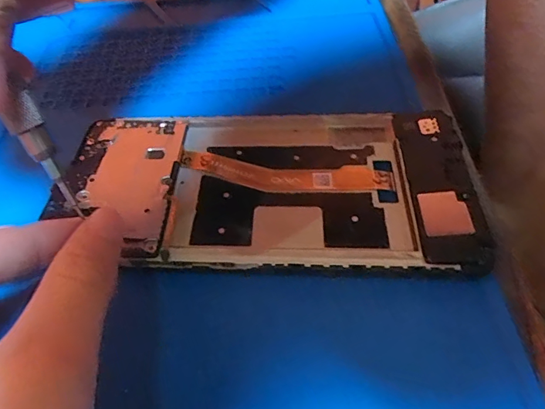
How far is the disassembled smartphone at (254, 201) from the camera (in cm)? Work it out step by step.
Opposite edges: (66, 185), (479, 185)
Actual size across the view ~ 15.1 cm
Size in pixels = 479 - 66 = 413 px
Focal length ~ 440 px
Depth = focal length * actual size / size in pixels = 440 * 15.1 / 413 = 16.1 cm
